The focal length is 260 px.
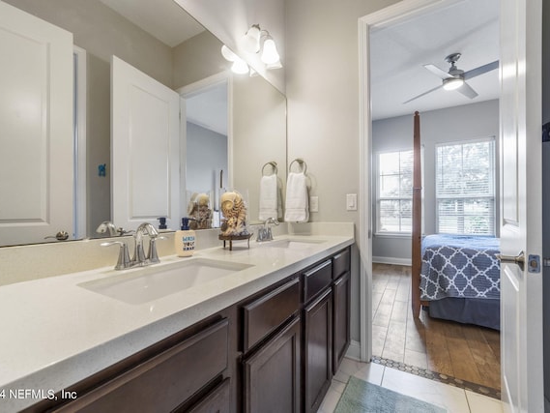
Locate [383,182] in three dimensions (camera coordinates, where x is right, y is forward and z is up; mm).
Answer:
(2022, 4769, 453)

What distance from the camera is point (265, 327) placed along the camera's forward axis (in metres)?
0.81

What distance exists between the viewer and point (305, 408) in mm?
1074

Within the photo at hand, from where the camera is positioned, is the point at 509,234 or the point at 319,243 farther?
the point at 319,243

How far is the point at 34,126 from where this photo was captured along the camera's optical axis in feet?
2.57

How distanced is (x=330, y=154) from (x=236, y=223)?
968 mm

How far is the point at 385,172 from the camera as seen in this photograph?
4.76 m

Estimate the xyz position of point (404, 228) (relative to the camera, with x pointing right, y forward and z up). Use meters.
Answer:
(2.33, 4.58, -0.40)

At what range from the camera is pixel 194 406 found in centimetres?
55

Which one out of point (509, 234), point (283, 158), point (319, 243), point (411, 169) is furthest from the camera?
point (411, 169)

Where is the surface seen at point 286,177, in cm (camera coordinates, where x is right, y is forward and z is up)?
(10, 211, 24)

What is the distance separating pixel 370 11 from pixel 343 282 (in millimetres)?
1839

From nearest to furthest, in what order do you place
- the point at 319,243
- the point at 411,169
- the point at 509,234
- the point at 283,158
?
1. the point at 509,234
2. the point at 319,243
3. the point at 283,158
4. the point at 411,169

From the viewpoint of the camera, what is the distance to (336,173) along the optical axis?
1889mm

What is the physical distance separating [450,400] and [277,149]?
1.89m

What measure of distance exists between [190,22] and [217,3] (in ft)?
1.08

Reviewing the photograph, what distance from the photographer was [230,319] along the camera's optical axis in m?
0.68

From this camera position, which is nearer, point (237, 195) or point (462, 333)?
point (237, 195)

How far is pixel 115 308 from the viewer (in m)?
0.54

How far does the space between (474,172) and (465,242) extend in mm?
2111

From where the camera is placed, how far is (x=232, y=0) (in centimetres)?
157

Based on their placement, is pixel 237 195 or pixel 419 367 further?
pixel 419 367

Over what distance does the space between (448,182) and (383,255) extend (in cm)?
166
